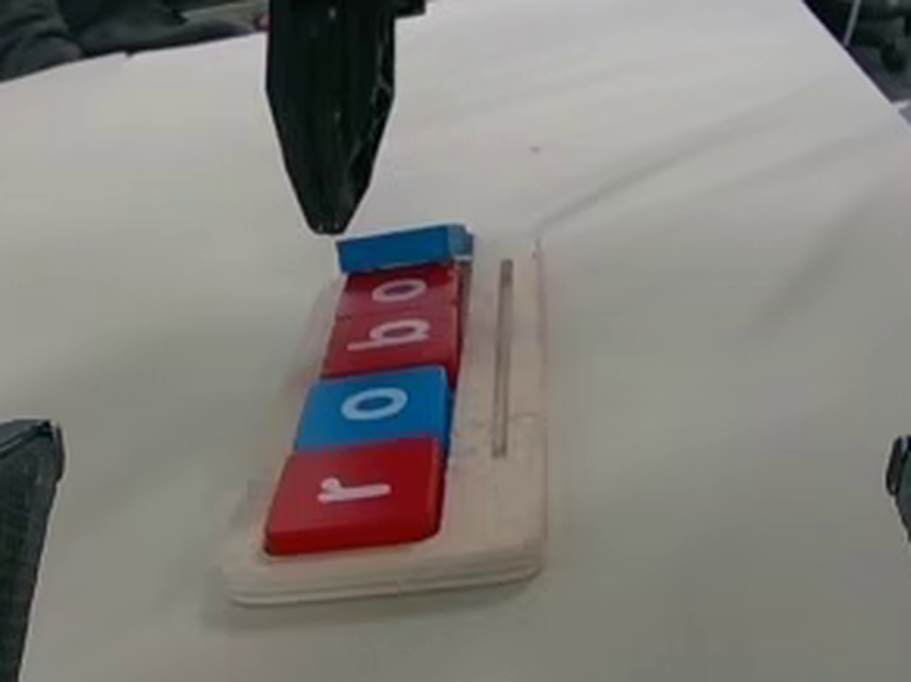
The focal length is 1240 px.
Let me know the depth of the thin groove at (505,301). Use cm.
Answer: 29.2 centimetres
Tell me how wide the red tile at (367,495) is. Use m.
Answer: 0.031 metres
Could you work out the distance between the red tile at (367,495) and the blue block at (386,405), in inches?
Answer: 1.3 inches
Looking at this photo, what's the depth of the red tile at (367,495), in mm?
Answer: 221 millimetres
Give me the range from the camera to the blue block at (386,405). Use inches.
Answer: 9.8 inches
